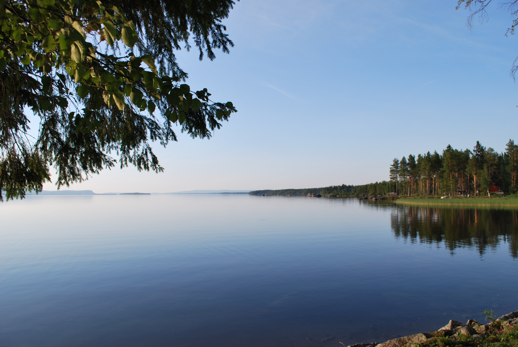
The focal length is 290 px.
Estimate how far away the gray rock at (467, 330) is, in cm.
552.7
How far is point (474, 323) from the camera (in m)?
6.33
